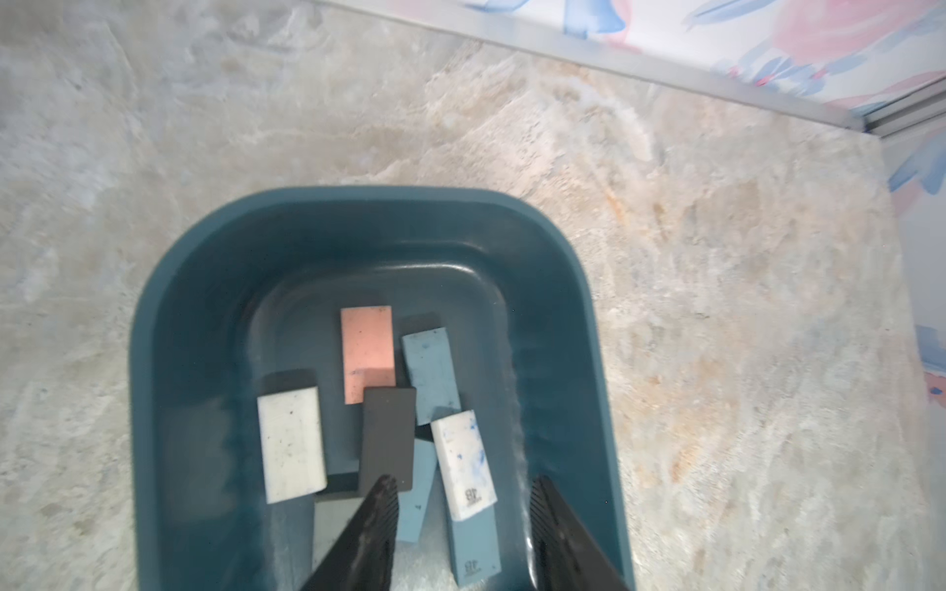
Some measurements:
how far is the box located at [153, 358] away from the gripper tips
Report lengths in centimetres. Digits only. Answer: 9.8
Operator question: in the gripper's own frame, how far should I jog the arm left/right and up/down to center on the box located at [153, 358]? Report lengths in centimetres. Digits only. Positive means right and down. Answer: (-9.2, -3.0)
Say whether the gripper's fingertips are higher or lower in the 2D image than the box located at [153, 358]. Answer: lower
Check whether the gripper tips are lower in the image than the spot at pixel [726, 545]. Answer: no
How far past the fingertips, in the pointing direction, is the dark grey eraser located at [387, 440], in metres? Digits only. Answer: 0.048
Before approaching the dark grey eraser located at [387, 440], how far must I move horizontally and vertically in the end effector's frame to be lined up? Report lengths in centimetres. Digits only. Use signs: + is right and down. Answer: (-3.7, 3.6)
